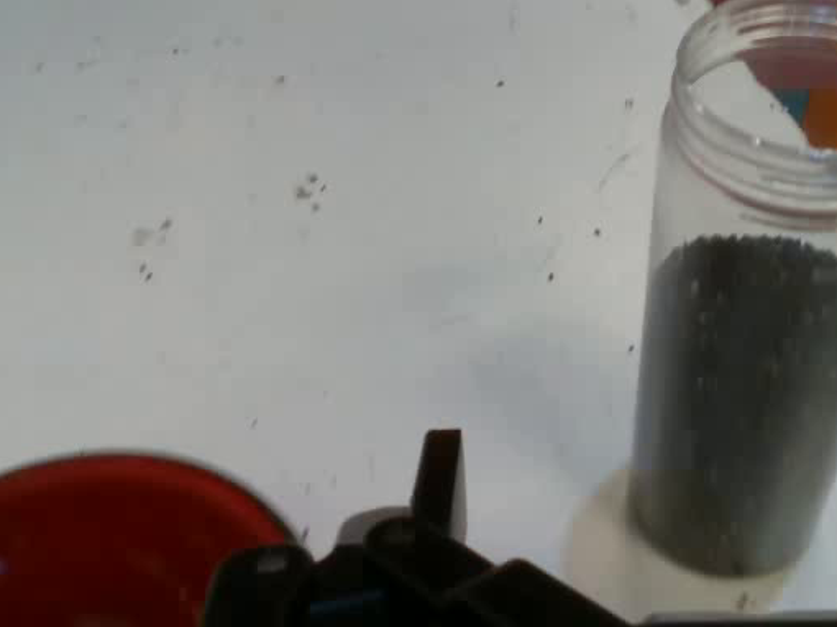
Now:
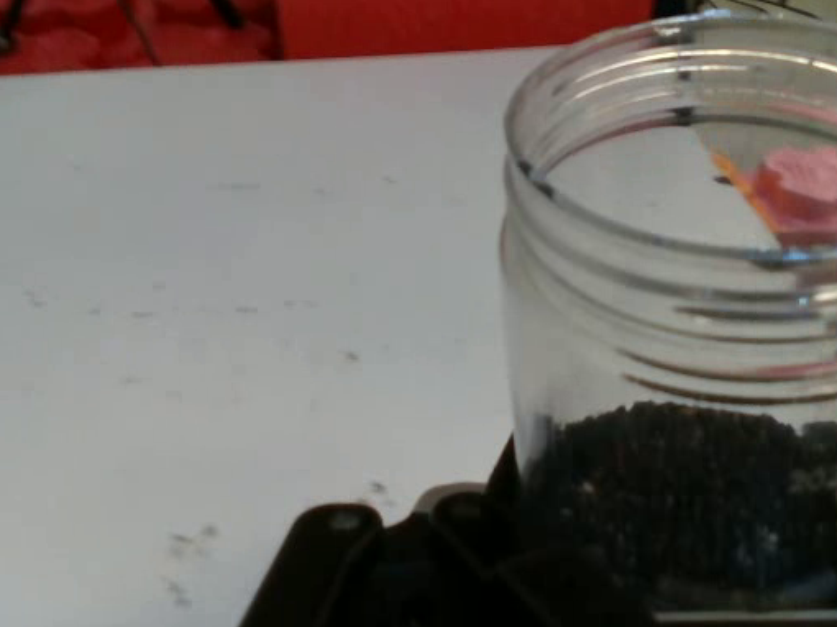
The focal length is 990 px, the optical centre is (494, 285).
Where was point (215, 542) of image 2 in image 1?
[171, 231]
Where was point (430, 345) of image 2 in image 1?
[353, 64]
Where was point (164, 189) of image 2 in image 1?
out of view
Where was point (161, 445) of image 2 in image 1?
[118, 166]
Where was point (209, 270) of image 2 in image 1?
[140, 22]
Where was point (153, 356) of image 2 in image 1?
[99, 98]
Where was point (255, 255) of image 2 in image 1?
[181, 5]
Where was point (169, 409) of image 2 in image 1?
[121, 137]
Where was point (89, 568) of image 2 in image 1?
[69, 262]
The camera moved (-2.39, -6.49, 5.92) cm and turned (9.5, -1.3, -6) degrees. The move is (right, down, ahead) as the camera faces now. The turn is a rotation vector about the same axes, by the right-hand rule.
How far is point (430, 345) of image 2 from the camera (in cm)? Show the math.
Match in image 1: (353, 64)
Lens distortion: small
With the camera's turn undone = (353, 64) rotated by (-9.5, 1.3, 6) degrees = (394, 220)
Parallax in y = 220 - 345 = -125 px
Pixels from centre = 220 - 285 = -65 px
Depth = (focal length * move down - pixels from centre * move ahead) / parallax = (990 * (-6.49) - (-65) * 5.92) / (-125) = (-6425.1 - (-384.8)) / (-125) = -6040.3 / (-125) = 48.3 cm
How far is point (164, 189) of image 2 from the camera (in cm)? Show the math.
Match in image 1: out of view, so can't triangulate
Depth: about 60.0 cm
